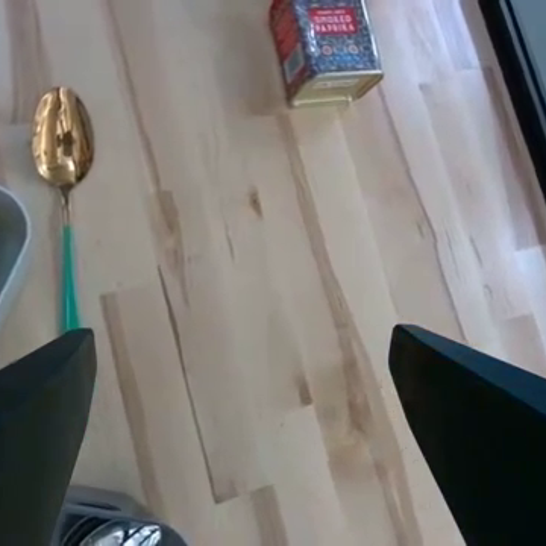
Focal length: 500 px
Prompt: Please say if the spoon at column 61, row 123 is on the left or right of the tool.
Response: Left.

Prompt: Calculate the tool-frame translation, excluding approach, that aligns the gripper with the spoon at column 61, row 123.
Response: Left: 11 centimeters and up: 3 centimeters.

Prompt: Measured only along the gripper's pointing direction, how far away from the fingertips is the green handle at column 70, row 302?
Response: Roughly 20 centimeters.

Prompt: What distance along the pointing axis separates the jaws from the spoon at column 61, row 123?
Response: Roughly 24 centimeters.

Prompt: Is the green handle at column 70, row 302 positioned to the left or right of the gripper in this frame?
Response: Left.

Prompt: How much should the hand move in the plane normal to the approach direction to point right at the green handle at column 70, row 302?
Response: Left: 10 centimeters and down: 8 centimeters.

